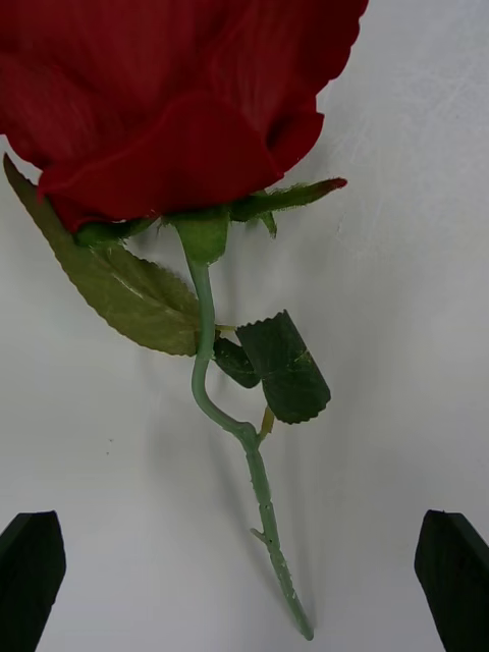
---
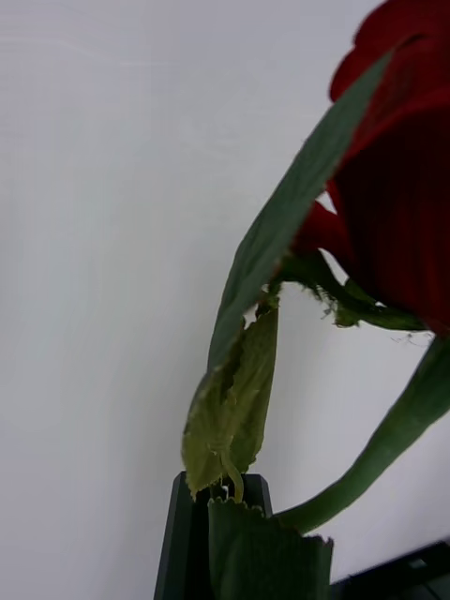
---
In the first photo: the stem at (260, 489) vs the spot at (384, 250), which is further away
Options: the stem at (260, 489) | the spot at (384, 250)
the stem at (260, 489)
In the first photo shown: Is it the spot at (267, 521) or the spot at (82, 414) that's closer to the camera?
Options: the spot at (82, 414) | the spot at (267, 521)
the spot at (82, 414)
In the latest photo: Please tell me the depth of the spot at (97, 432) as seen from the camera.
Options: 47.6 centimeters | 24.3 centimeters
24.3 centimeters
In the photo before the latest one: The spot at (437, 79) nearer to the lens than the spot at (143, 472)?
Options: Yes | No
Yes
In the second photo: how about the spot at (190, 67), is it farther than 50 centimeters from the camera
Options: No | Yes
No
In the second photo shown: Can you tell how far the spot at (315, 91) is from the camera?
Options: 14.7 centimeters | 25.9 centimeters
25.9 centimeters
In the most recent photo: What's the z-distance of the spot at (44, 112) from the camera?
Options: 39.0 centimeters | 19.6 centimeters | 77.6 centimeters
19.6 centimeters
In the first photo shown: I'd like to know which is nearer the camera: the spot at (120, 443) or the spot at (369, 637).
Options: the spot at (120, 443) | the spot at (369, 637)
the spot at (120, 443)
